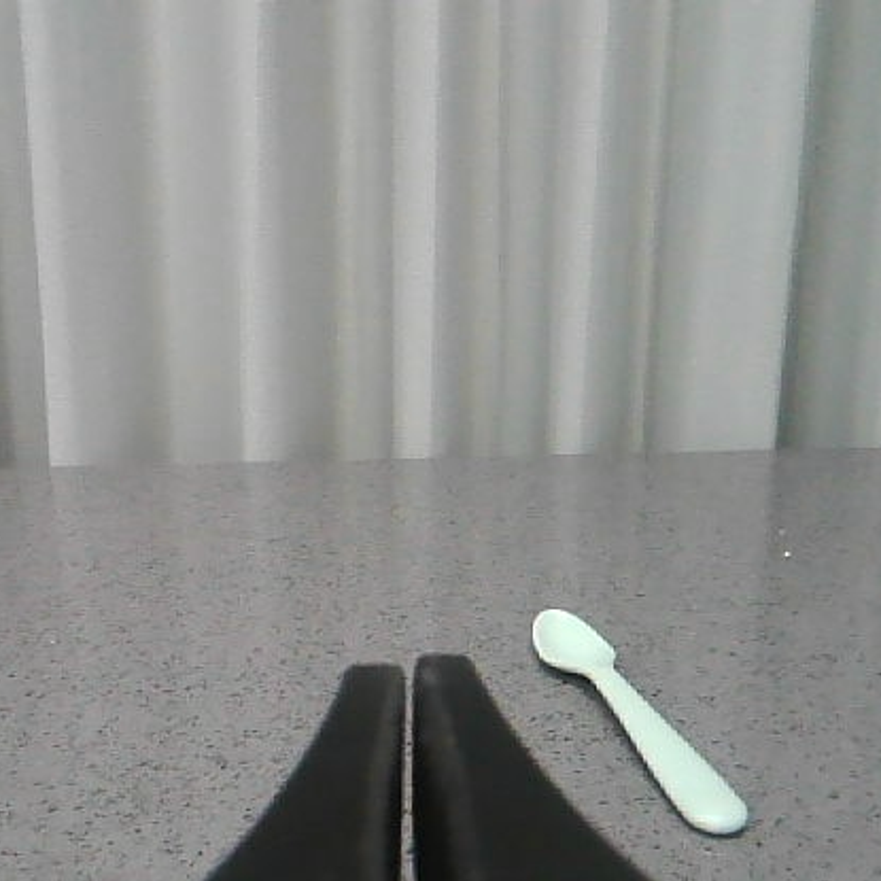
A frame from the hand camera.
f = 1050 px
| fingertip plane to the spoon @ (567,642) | 12 in |
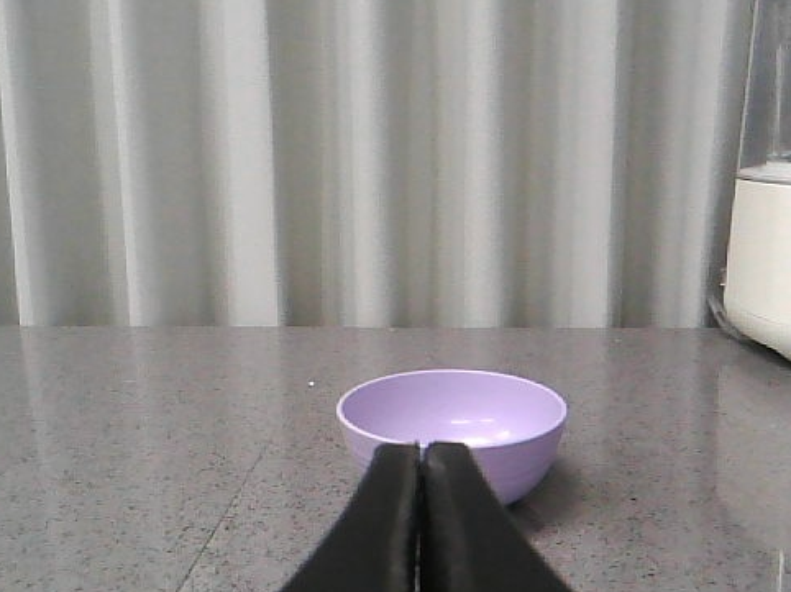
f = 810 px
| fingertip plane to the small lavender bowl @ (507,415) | 14 in |
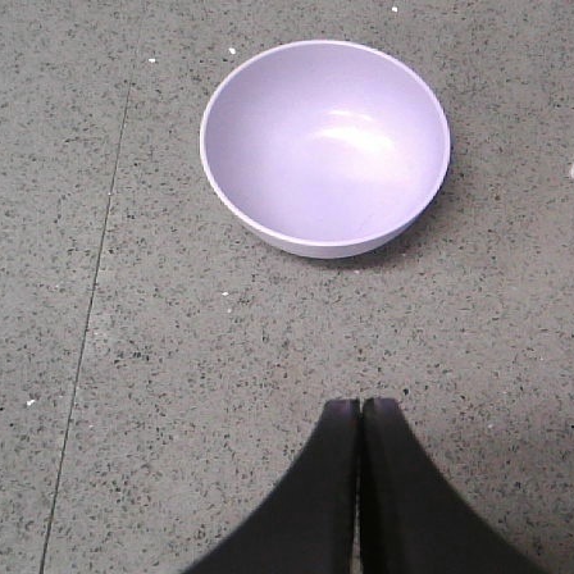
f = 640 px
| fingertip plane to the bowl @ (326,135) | 12 in |
